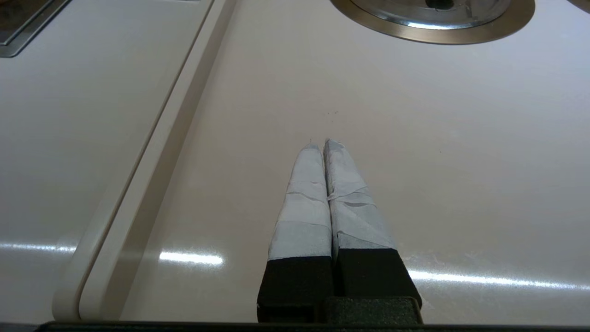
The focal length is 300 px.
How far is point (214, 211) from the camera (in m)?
0.247
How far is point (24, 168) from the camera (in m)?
0.277
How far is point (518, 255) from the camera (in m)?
0.225
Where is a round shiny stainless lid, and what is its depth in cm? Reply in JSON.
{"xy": [427, 14], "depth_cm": 40.5}
